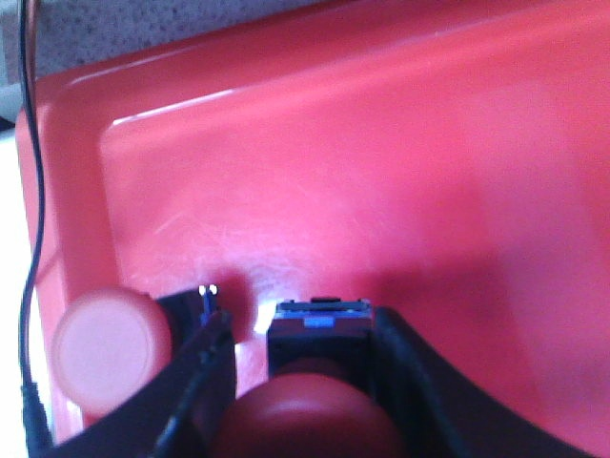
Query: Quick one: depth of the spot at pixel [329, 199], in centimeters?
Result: The camera is 22.4 centimeters from the spot at pixel [329, 199].
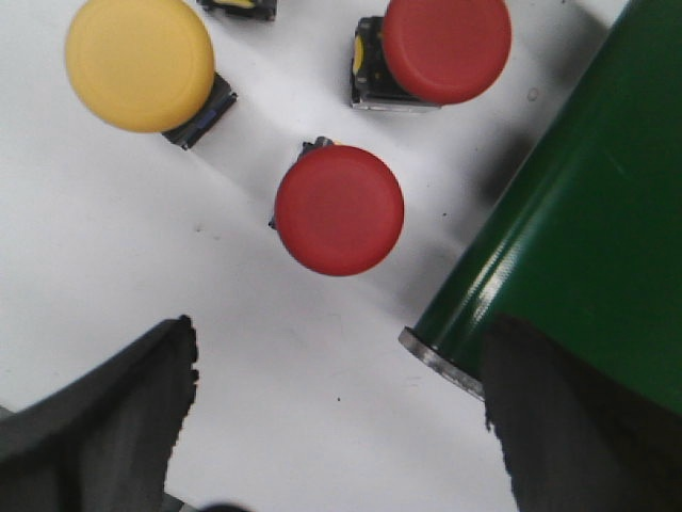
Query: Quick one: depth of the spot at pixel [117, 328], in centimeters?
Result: The camera is 21.9 centimeters from the spot at pixel [117, 328].
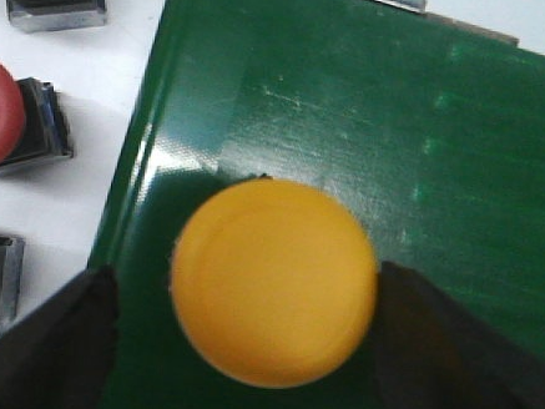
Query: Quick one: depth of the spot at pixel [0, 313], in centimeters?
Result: The camera is 22.4 centimeters from the spot at pixel [0, 313].
